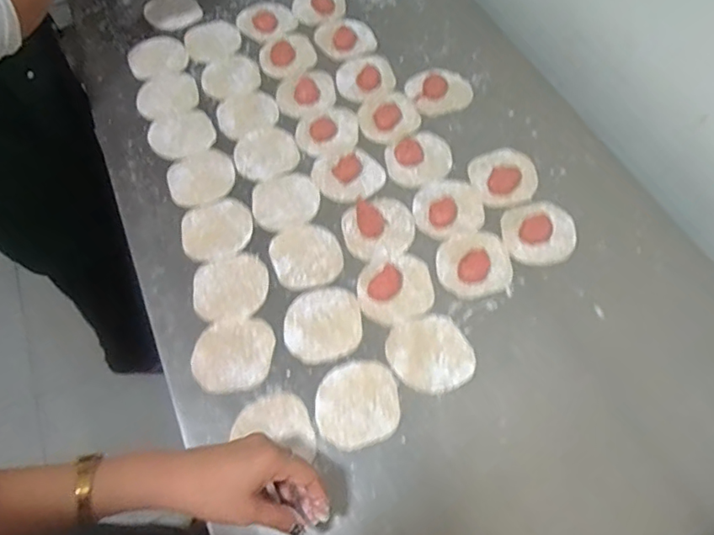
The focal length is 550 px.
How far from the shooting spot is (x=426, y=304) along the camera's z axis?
61.6 cm

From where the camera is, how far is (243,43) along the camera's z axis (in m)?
0.812

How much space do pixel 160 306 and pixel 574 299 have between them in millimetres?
461

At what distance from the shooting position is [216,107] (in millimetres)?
753

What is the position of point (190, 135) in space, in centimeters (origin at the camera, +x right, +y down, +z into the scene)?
(-22.9, -18.0, 72.5)

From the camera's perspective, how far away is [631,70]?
2.354 feet

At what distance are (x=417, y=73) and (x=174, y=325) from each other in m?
0.490

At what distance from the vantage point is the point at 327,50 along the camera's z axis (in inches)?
31.87

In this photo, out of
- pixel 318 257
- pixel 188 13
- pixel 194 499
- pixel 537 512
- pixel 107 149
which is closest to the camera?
pixel 194 499

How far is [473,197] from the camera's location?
27.29 inches

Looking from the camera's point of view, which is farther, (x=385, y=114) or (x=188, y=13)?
(x=188, y=13)

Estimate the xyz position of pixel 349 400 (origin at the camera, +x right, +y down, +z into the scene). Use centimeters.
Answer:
(-1.0, 13.6, 56.2)

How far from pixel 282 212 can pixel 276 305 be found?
0.127 m

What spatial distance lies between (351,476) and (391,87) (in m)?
0.525

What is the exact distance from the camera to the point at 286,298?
0.614 meters

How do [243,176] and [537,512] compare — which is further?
[243,176]

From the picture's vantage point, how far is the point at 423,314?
61.1 centimetres

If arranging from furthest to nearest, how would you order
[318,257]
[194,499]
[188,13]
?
[188,13], [318,257], [194,499]

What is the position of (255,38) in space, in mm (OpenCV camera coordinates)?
(-156, -350, 815)

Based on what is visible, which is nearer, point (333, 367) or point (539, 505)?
point (539, 505)

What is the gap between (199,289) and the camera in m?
0.614

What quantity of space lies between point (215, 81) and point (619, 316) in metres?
0.607

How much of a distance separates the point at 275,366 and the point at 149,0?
2.194 ft
